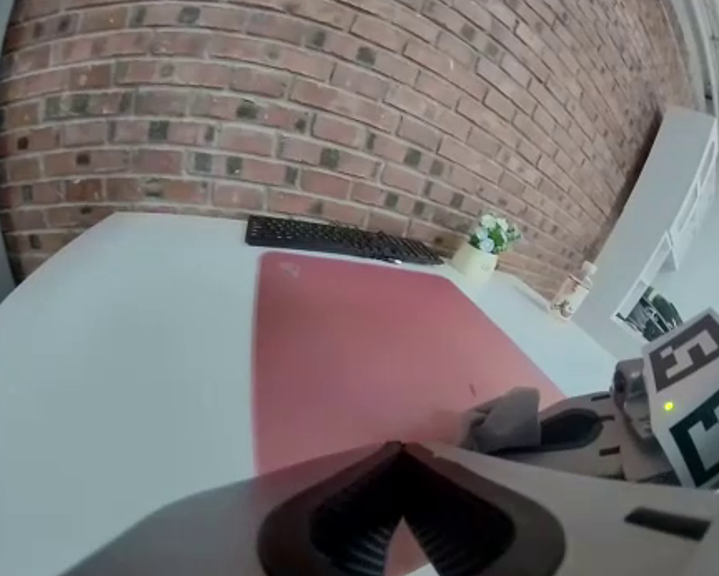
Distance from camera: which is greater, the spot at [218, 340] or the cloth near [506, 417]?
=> The spot at [218, 340].
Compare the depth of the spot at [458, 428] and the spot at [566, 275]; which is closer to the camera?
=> Should be the spot at [458, 428].
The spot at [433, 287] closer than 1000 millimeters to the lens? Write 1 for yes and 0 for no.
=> 1
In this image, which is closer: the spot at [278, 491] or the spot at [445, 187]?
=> That would be the spot at [278, 491].
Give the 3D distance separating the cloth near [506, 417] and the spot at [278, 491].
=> Somewhere around 161 millimeters.
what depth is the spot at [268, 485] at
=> Around 66 millimeters.
